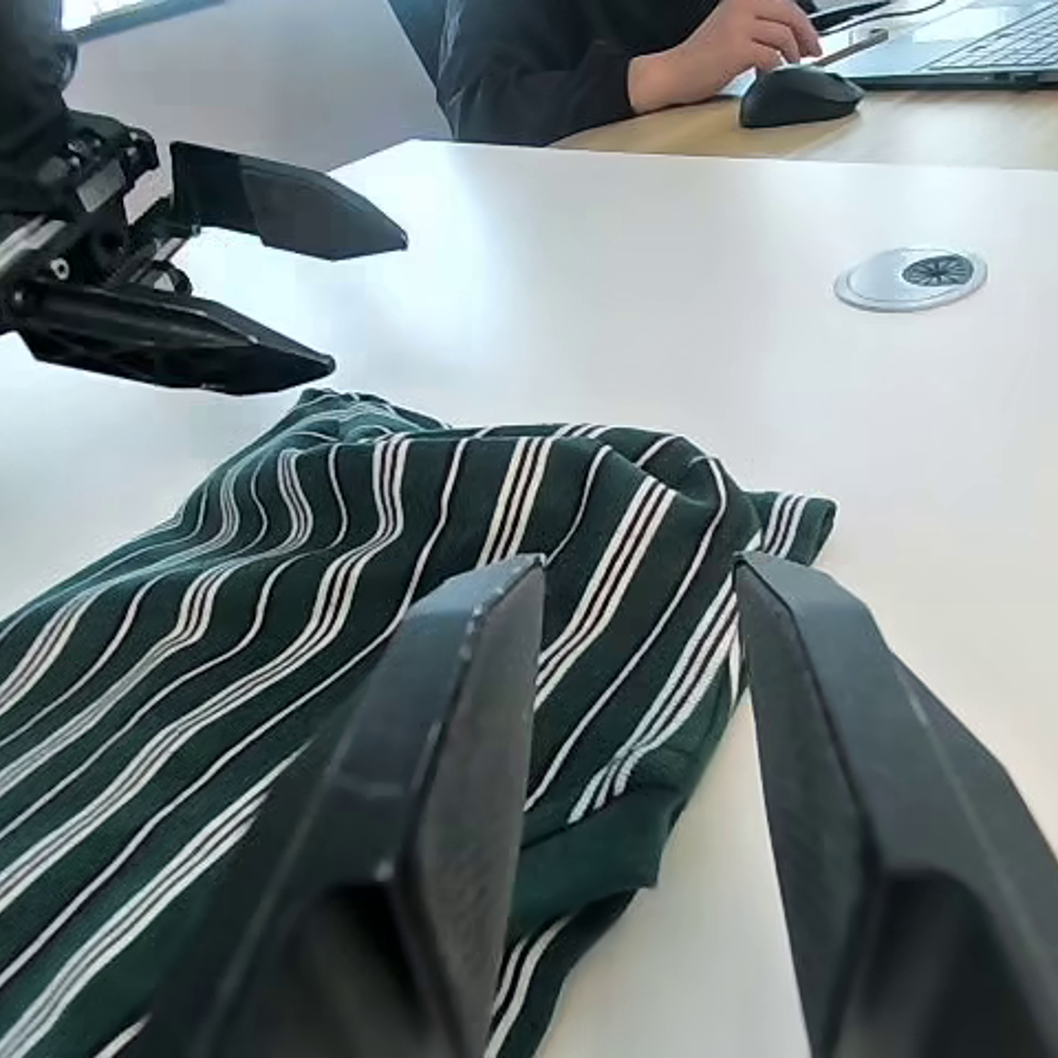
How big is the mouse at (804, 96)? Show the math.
True size ~ 9.8 cm
Edge pixels: (743, 96), (862, 96)
Apparent size = 862 - 743 = 119 px
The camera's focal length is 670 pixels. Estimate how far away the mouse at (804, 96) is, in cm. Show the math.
Distance = focal length * true size / apparent size = 670 * 9.8 / 119 = 55.2 cm
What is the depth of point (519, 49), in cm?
74.4
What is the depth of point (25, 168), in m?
0.21
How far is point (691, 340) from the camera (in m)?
0.30
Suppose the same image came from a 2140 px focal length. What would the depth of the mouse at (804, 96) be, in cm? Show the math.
Distance = focal length * true size / apparent size = 2140 * 9.8 / 119 = 176.2 cm
